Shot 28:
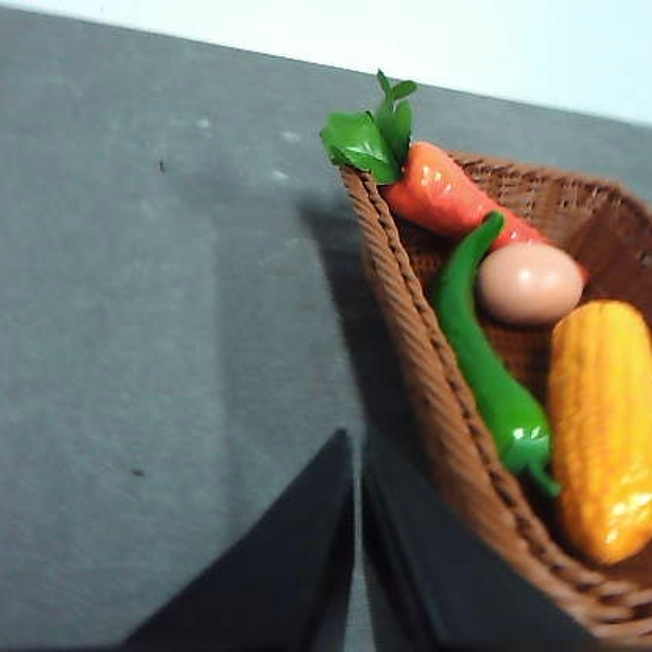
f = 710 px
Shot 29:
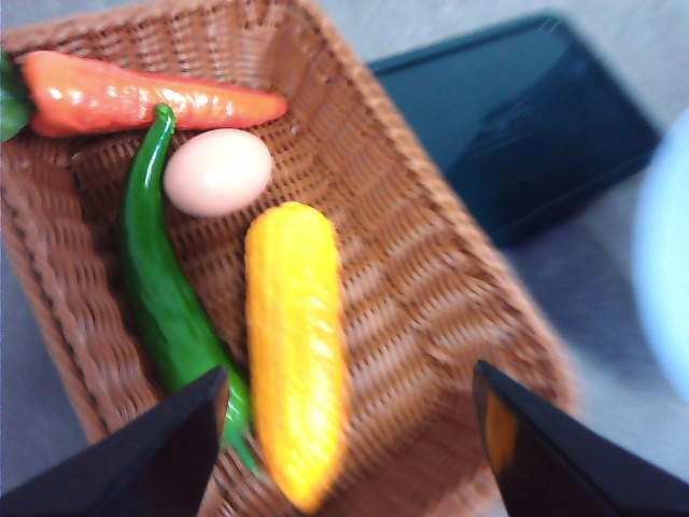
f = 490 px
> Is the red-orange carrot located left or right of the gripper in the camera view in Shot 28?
right
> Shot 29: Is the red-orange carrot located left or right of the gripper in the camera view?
left
